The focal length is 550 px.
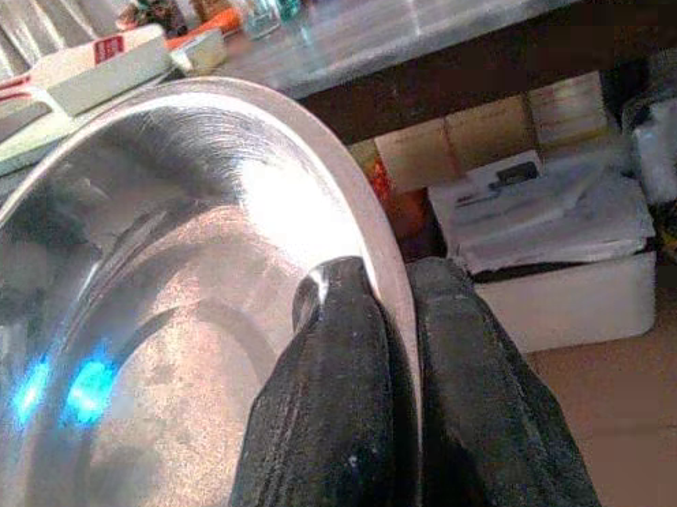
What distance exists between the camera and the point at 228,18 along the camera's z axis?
1054 millimetres

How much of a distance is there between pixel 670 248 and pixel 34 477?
1106 millimetres

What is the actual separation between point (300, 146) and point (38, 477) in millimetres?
137

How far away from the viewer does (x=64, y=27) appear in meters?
1.242

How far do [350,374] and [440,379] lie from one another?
11 mm

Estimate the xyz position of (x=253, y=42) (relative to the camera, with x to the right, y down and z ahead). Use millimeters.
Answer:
(-134, -332, 877)

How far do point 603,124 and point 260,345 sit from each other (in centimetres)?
105.5

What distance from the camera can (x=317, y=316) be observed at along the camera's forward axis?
0.077 m

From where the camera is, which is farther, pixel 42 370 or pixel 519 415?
pixel 42 370

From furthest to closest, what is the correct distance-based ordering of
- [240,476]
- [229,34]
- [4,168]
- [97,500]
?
[229,34] > [4,168] > [97,500] > [240,476]

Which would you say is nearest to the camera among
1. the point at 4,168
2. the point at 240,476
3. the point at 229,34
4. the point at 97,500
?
the point at 240,476

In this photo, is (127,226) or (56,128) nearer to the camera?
(127,226)

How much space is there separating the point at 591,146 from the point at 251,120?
103.8 cm

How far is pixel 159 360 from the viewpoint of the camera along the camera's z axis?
16.1cm

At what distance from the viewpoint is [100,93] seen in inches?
32.46

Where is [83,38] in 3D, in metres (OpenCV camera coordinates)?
(-0.575, -0.486, 1.265)

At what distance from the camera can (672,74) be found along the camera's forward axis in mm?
999

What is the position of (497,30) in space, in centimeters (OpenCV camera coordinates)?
(14.3, -20.0, 49.4)

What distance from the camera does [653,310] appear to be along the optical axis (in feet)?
3.079

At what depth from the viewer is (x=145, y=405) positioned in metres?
0.158

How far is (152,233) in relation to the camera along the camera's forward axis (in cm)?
17.0

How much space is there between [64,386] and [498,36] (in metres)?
0.464

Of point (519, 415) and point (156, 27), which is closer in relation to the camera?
point (519, 415)
